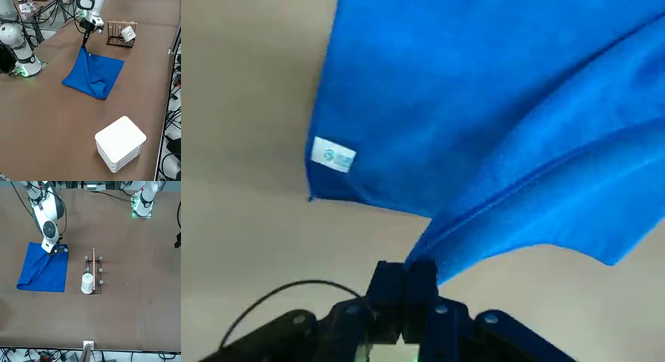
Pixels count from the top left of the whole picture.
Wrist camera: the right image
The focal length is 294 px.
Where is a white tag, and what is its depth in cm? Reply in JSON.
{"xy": [333, 158], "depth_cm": 24.9}
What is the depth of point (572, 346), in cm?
47.4
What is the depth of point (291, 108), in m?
0.231
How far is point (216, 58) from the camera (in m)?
0.208
